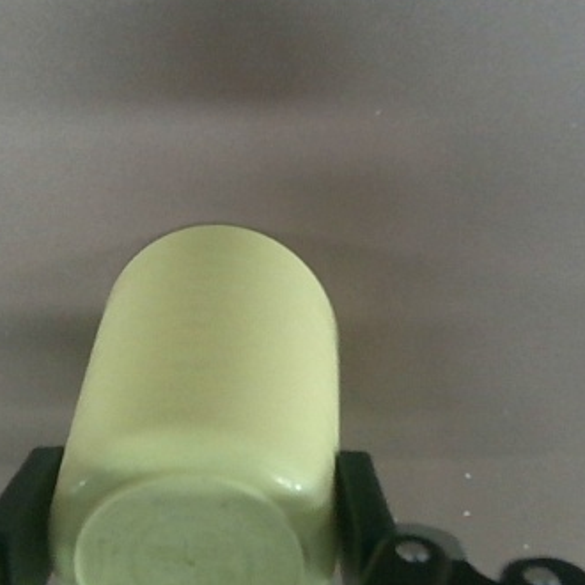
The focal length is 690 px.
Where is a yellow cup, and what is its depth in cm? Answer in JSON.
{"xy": [194, 541], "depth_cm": 12.7}
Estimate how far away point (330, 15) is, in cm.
17.2
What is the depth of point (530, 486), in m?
0.217
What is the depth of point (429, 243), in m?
0.192
